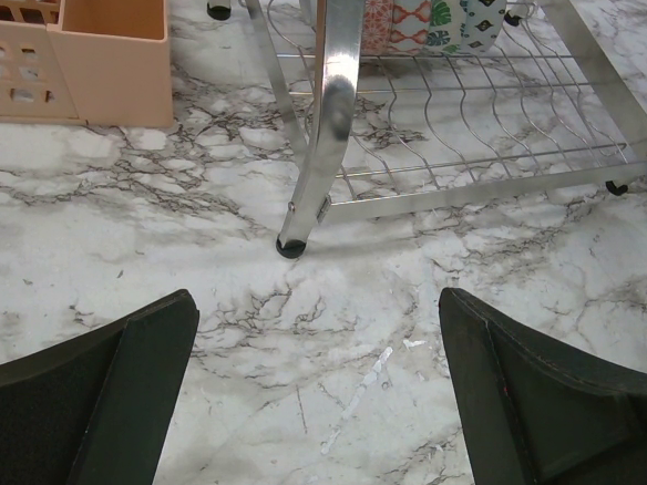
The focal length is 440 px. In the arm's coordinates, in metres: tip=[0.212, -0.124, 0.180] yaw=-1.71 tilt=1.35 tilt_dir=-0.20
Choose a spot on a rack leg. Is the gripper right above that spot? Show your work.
Rack leg: pixel (215, 11)
Where the gripper would land: (263, 381)
Offset right in the image ≈ -0.072 m
Offset up in the image ≈ 0.347 m
Image right, in the arm's axes = (cos(yaw), sin(yaw)) = (cos(-1.71), sin(-1.71)) = (-0.139, -0.990)
Image up, in the arm's axes = (-sin(yaw), cos(yaw)) = (0.990, -0.139)
Move = offset right * image right + offset up * image up = -0.072 * (-0.139, -0.990) + 0.347 * (0.990, -0.139) = (0.354, 0.023) m
Target = tip + move = (0.212, -0.124) + (0.354, 0.023) = (0.566, -0.101) m
Length of the move = sqrt(0.354^2 + 0.023^2) = 0.355 m
Lined up (within 0.02 m)? 0.355 >= 0.02, so no
